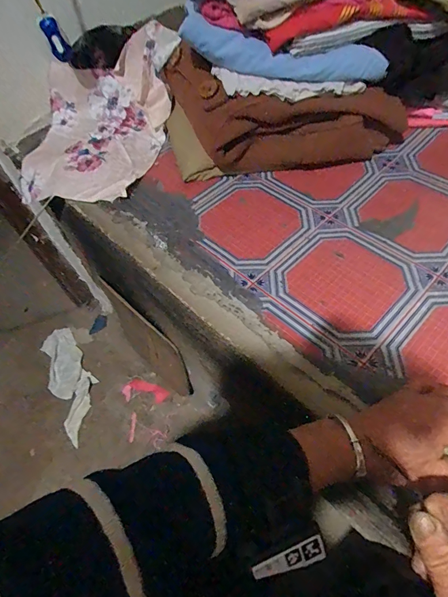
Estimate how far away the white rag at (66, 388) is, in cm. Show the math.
Edges: (40, 348), (78, 443)
True size ≈ 29.2 cm
Size in pixels = sqrt((78 - 40)^2 + (443 - 348)^2) = 102 px
Focal length ≈ 380 px
Distance = focal length * true size / size in pixels = 380 * 29.2 / 102 = 108.8 cm
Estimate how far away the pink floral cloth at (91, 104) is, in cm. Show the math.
Edges: (149, 22), (95, 202)
True size ≈ 32.9 cm
Size in pixels = sqrt((149 - 95)^2 + (202 - 22)^2) = 188 px
Distance = focal length * true size / size in pixels = 380 * 32.9 / 188 = 66.5 cm
